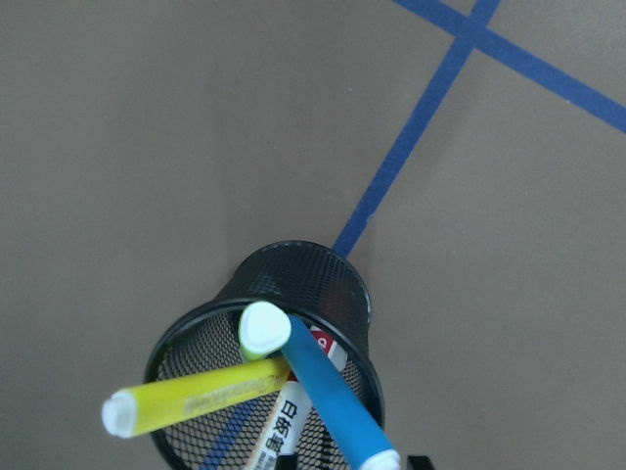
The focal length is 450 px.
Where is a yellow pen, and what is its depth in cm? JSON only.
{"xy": [138, 410], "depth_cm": 14.4}
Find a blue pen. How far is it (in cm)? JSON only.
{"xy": [366, 447], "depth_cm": 13.7}
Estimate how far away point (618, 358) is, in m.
0.241
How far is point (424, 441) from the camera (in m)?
0.265
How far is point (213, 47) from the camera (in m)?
0.228
